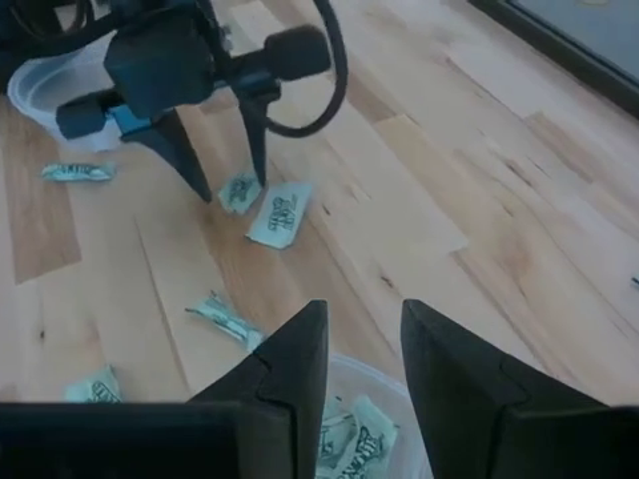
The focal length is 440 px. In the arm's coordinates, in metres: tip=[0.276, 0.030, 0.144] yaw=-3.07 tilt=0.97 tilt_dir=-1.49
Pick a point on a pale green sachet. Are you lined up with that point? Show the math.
Pale green sachet: pixel (96, 390)
Spot straight below the gripper: (345, 426)
Offset right in the picture ≈ -0.146 m
Offset up in the picture ≈ 0.024 m
Picture right, in the arm's axes = (cos(yaw), sin(yaw)) = (cos(-3.07), sin(-3.07)) = (-0.997, -0.072)
Picture up, in the arm's axes = (-sin(yaw), cos(yaw)) = (0.072, -0.997)
Move = offset right · picture right + offset up · picture up = -0.146 · (-0.997, -0.072) + 0.024 · (0.072, -0.997) = (0.147, -0.013) m
New position = tip + move = (0.276, 0.030) + (0.147, -0.013) = (0.423, 0.017) m
Distance to move = √(0.147² + (-0.013)²) = 0.148 m
Lined up (within 0.02 m)? 0.148 ≥ 0.02, so no
